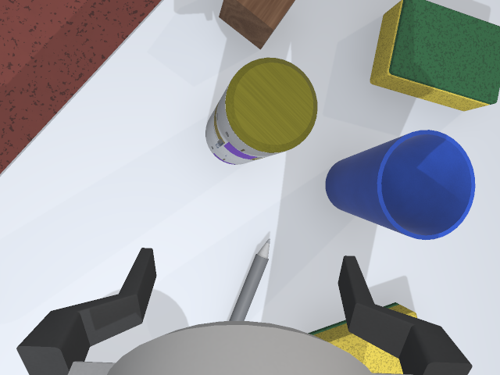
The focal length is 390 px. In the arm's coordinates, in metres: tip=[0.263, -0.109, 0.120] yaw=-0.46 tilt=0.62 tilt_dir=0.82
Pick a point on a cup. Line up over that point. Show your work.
Cup: at (409, 184)
Going straight down, the gripper lands at: (205, 221)
Error right in the image ≈ 0.162 m
Error up in the image ≈ 0.037 m
Image right, in the arm's axes = (cos(yaw), sin(yaw)) = (cos(-0.46), sin(-0.46)) = (0.896, -0.444)
Image up, in the arm's axes = (-sin(yaw), cos(yaw)) = (0.444, 0.896)
Move = error right × image right + error up × image up = 0.162 × (0.896, -0.444) + 0.037 × (0.444, 0.896) = (0.162, -0.039) m
New position = tip + move = (0.263, -0.109) + (0.162, -0.039) = (0.425, -0.148) m
Distance to move = √(0.162² + (-0.039)²) = 0.167 m
Lined up before moving (within 0.02 m)? 0.167 ≥ 0.02, so no
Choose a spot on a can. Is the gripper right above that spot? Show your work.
Can: at (262, 112)
Going straight down, the gripper lands at: (205, 221)
Error right in the image ≈ 0.017 m
Error up in the image ≈ 0.071 m
Image right, in the arm's axes = (cos(yaw), sin(yaw)) = (cos(-0.46), sin(-0.46)) = (0.896, -0.444)
Image up, in the arm's axes = (-sin(yaw), cos(yaw)) = (0.444, 0.896)
Move = error right × image right + error up × image up = 0.017 × (0.896, -0.444) + 0.071 × (0.444, 0.896) = (0.047, 0.056) m
New position = tip + move = (0.263, -0.109) + (0.047, 0.056) = (0.310, -0.053) m
Distance to move = √(0.047² + 0.056²) = 0.073 m
Lined up (within 0.02 m)? 0.073 ≥ 0.02, so no
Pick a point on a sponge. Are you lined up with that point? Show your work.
Sponge: at (438, 55)
Going straight down, the gripper lands at: (205, 221)
Error right in the image ≈ 0.193 m
Error up in the image ≈ 0.150 m
Image right, in the arm's axes = (cos(yaw), sin(yaw)) = (cos(-0.46), sin(-0.46)) = (0.896, -0.444)
Image up, in the arm's axes = (-sin(yaw), cos(yaw)) = (0.444, 0.896)
Move = error right × image right + error up × image up = 0.193 × (0.896, -0.444) + 0.150 × (0.444, 0.896) = (0.240, 0.049) m
New position = tip + move = (0.263, -0.109) + (0.240, 0.049) = (0.503, -0.060) m
Distance to move = √(0.240² + 0.049²) = 0.245 m
Lined up (within 0.02 m)? 0.245 ≥ 0.02, so no
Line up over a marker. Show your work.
Marker: at (251, 283)
Going straight down, the gripper lands at: (205, 221)
Error right in the image ≈ 0.041 m
Error up in the image ≈ -0.052 m
Image right, in the arm's axes = (cos(yaw), sin(yaw)) = (cos(-0.46), sin(-0.46)) = (0.896, -0.444)
Image up, in the arm's axes = (-sin(yaw), cos(yaw)) = (0.444, 0.896)
Move = error right × image right + error up × image up = 0.041 × (0.896, -0.444) + (-0.052) × (0.444, 0.896) = (0.014, -0.065) m
New position = tip + move = (0.263, -0.109) + (0.014, -0.065) = (0.277, -0.174) m
Distance to move = √(0.014² + (-0.065)²) = 0.066 m
Lined up before moving (within 0.02 m)? 0.066 ≥ 0.02, so no
